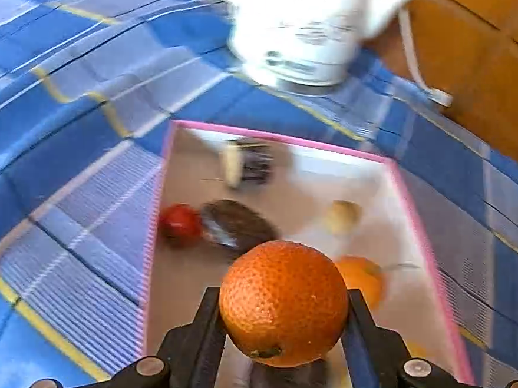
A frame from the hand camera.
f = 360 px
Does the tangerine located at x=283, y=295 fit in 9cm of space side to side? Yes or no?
Yes.
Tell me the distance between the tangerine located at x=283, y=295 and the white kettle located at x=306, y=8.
Close to 32cm.
